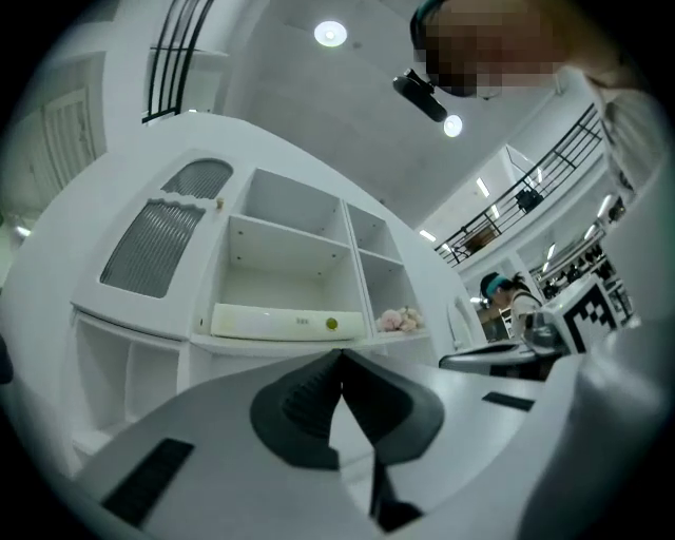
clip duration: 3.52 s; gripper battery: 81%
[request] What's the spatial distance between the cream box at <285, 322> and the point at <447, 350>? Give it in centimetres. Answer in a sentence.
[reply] It's about 117.2 cm.
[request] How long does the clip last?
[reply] The clip lasts 3.52 s.
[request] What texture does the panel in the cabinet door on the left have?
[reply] The panel has a ribbed texture of narrow parallel lines.
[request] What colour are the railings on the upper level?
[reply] The railings are black.
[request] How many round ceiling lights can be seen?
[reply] Two round lights.
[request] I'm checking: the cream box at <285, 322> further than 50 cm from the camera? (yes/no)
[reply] no
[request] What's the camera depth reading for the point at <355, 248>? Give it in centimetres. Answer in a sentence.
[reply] It's roughly 55.6 cm from the lens.
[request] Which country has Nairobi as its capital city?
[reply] Nairobi is the capital of Kenya.
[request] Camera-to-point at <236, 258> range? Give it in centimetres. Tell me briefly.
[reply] Around 50.1 cm.
